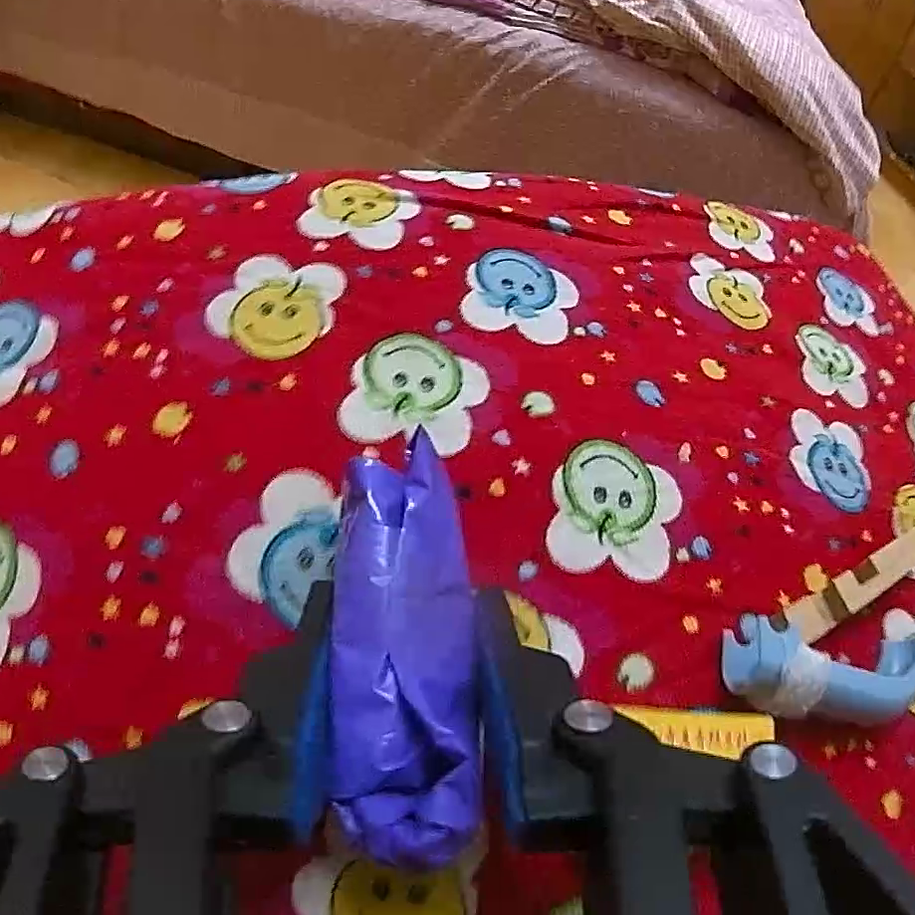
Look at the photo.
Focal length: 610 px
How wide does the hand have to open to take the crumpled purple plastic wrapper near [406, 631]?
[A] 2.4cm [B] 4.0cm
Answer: A
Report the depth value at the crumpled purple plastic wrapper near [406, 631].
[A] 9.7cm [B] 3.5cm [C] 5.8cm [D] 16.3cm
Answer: A
